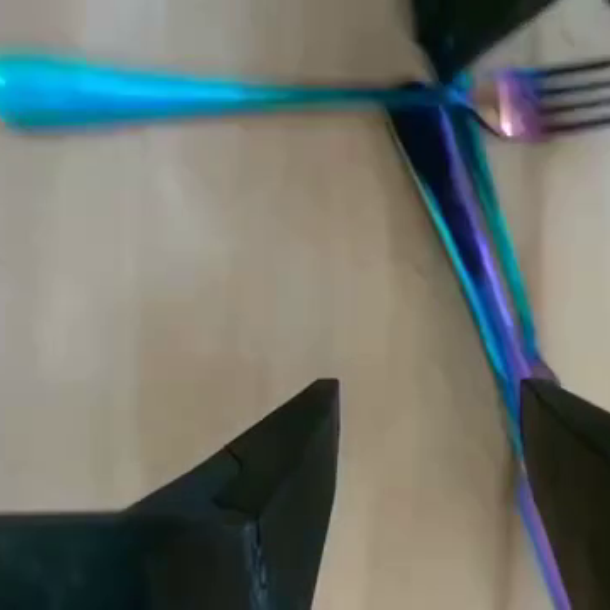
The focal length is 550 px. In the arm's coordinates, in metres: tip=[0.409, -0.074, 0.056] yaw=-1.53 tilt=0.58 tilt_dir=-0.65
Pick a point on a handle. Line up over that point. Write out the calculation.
Handle: at (48, 92)
Going straight down, the gripper lands at: (344, 389)
Gap right in the picture ≈ -0.081 m
Gap up in the picture ≈ 0.078 m
Picture right, in the arm's axes = (cos(yaw), sin(yaw)) = (cos(-1.53), sin(-1.53)) = (0.041, -0.999)
Picture up, in the arm's axes = (-sin(yaw), cos(yaw)) = (0.999, 0.041)
Move = gap right × picture right + gap up × picture up = -0.081 × (0.041, -0.999) + 0.078 × (0.999, 0.041) = (0.075, 0.084) m
New position = tip + move = (0.409, -0.074) + (0.075, 0.084) = (0.484, 0.010) m
Distance to move = √(0.075² + 0.084²) = 0.113 m
Lined up before moving (within 0.02 m)? 0.113 ≥ 0.02, so no
